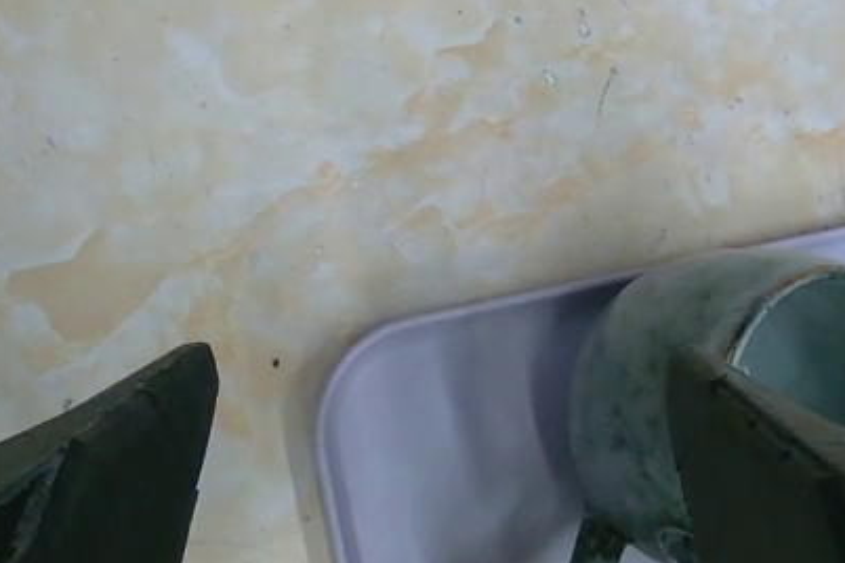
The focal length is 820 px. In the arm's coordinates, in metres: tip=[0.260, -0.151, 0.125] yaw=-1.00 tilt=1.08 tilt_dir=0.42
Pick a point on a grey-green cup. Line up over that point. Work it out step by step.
Grey-green cup: at (833, 335)
Spot straight below the gripper: (349, 389)
Offset right in the image ≈ 0.138 m
Offset up in the image ≈ 0.015 m
Image right, in the arm's axes = (cos(yaw), sin(yaw)) = (cos(-1.00), sin(-1.00)) = (0.540, -0.841)
Image up, in the arm's axes = (-sin(yaw), cos(yaw)) = (0.841, 0.540)
Move = offset right × image right + offset up × image up = 0.138 × (0.540, -0.841) + 0.015 × (0.841, 0.540) = (0.087, -0.108) m
Goal = tip + move = (0.260, -0.151) + (0.087, -0.108) = (0.347, -0.259) m
Distance to move = √(0.087² + (-0.108)²) = 0.139 m
Lined up before the move (within 0.02 m)? 0.139 ≥ 0.02, so no
